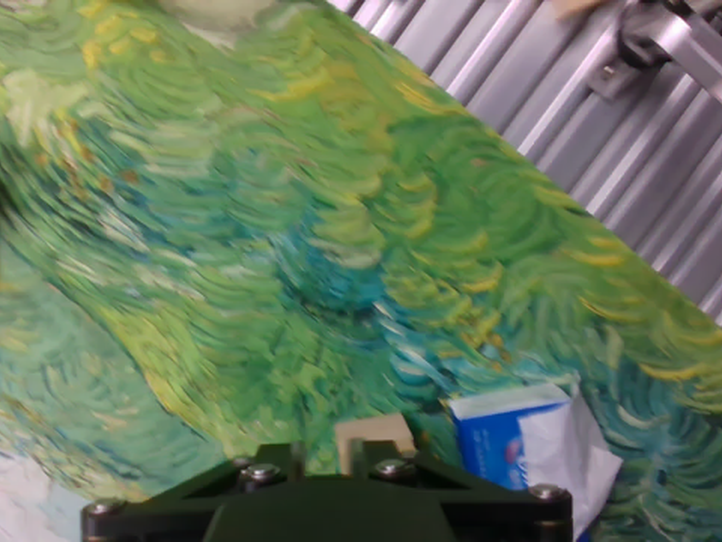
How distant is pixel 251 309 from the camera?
57.7 cm

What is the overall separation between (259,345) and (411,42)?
285 mm

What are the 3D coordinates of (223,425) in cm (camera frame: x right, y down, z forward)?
(-12.0, 13.4, 58.8)

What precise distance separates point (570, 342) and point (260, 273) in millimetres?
281

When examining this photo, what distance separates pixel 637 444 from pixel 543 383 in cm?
10.9

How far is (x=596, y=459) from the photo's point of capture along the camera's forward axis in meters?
0.61

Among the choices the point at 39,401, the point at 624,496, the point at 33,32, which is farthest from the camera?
the point at 624,496

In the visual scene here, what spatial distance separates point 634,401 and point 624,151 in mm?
224

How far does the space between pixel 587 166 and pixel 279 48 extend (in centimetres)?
28.1

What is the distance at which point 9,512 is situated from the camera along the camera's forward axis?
1.897 feet

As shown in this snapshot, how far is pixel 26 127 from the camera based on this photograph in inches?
21.21

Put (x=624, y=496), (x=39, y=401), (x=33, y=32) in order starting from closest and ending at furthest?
1. (x=33, y=32)
2. (x=39, y=401)
3. (x=624, y=496)

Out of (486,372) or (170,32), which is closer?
(170,32)

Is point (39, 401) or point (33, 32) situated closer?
point (33, 32)

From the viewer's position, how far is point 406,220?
0.58 meters

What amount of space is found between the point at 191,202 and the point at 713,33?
387mm

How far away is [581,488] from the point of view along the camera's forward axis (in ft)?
1.92

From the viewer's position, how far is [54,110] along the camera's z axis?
54.0cm

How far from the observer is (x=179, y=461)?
589 millimetres

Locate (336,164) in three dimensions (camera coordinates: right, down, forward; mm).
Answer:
(-21, -89, 569)

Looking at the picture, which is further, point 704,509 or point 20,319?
point 704,509

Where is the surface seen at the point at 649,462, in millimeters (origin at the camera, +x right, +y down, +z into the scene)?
(264, 176, 636)

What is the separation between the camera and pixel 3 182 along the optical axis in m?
0.54
